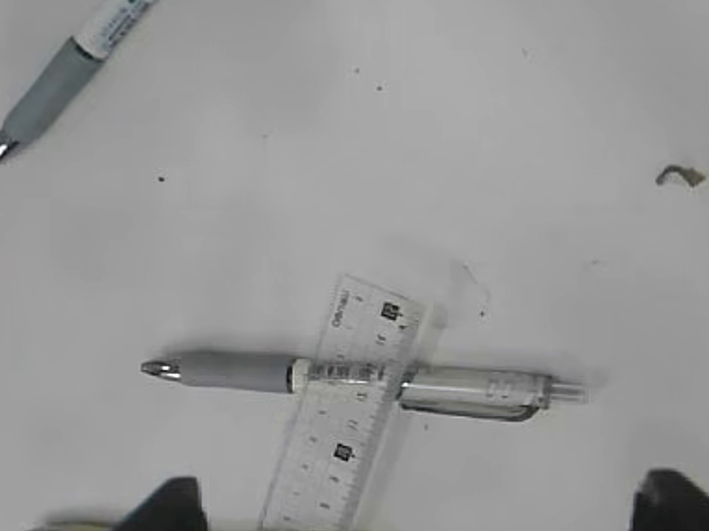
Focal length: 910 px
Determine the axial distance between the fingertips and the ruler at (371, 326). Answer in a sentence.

Counting only the direction the gripper points, the ruler at (371, 326) is ahead of the jaw tips by 16.8 centimetres.

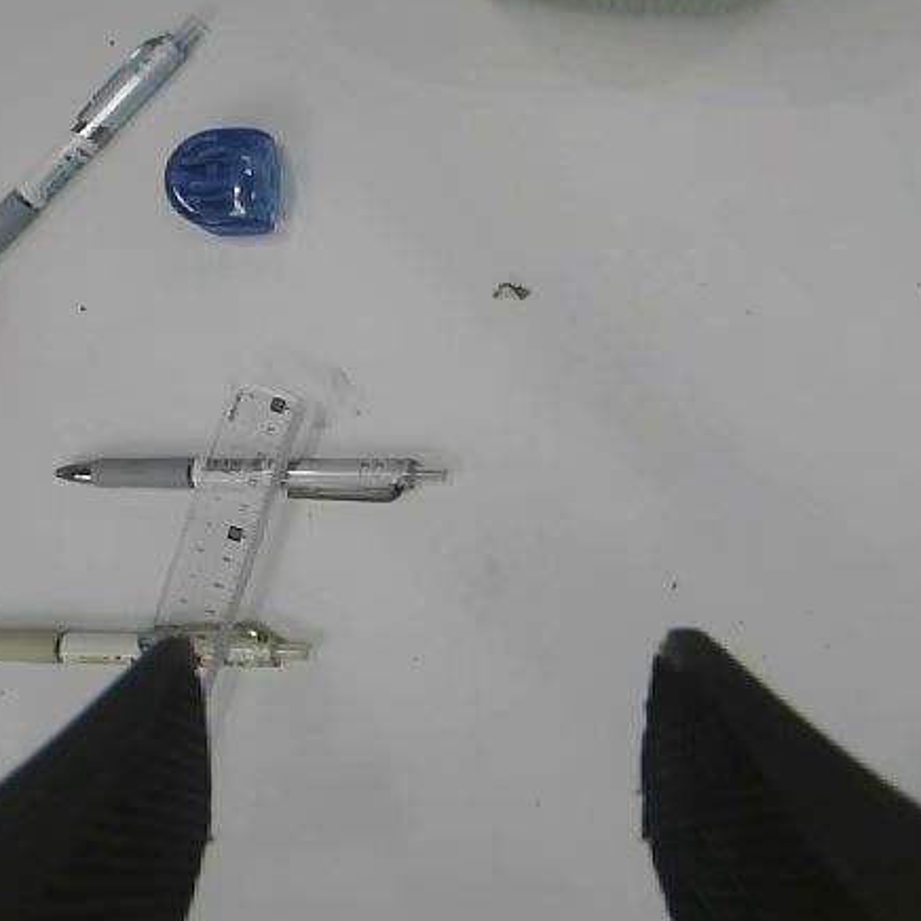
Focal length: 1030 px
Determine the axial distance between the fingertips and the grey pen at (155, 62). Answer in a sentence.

Counting only the direction the gripper points, the grey pen at (155, 62) is ahead of the jaw tips by 32.2 centimetres.

